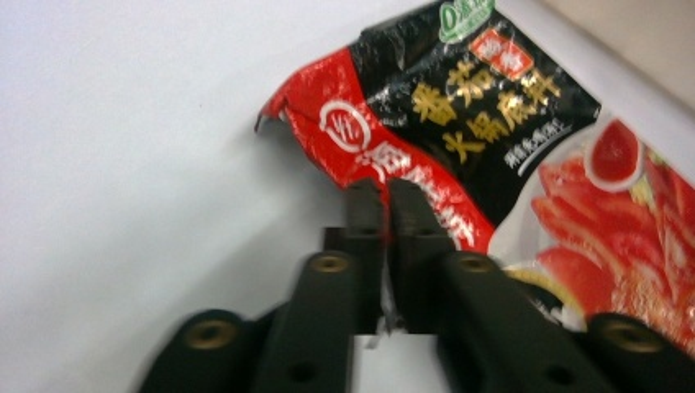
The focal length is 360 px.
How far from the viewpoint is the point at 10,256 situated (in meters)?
0.138

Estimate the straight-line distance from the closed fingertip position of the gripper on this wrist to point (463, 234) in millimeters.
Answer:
34

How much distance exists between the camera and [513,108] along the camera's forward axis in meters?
0.173

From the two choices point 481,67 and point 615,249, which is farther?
point 481,67

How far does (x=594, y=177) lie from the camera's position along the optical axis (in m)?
0.151

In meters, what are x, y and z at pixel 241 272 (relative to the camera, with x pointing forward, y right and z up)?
(0.147, -0.044, -0.031)

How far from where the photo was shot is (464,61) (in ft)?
0.598

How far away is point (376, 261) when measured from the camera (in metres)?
0.079

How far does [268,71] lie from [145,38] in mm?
67

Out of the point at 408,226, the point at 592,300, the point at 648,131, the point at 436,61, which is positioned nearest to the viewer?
the point at 408,226

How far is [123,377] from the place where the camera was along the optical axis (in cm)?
12.7

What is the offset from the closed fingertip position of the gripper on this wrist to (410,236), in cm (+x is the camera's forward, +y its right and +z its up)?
(-3.1, 0.5, -0.2)

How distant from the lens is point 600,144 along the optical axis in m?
0.164

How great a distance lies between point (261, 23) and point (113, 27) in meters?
0.077

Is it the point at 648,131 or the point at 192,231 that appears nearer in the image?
the point at 192,231

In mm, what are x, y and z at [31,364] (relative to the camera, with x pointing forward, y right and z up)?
(125, -112, -59)

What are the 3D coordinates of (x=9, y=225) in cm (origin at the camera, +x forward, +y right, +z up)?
(14.2, -13.6, -1.1)

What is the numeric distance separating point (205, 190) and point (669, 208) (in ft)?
0.631

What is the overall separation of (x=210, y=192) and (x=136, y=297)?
0.051m

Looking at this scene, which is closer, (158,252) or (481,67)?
(158,252)

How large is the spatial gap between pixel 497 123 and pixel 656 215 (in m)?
0.071

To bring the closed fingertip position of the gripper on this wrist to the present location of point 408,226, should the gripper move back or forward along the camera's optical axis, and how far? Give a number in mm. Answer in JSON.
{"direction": "back", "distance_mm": 27}

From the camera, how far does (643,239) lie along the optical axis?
124mm

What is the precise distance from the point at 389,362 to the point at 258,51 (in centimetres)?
16.8

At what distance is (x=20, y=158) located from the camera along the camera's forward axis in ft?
0.502

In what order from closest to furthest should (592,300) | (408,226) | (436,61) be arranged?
(408,226), (592,300), (436,61)

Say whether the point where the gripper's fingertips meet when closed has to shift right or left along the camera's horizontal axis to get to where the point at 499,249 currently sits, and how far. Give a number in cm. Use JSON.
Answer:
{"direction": "right", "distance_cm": 4.4}
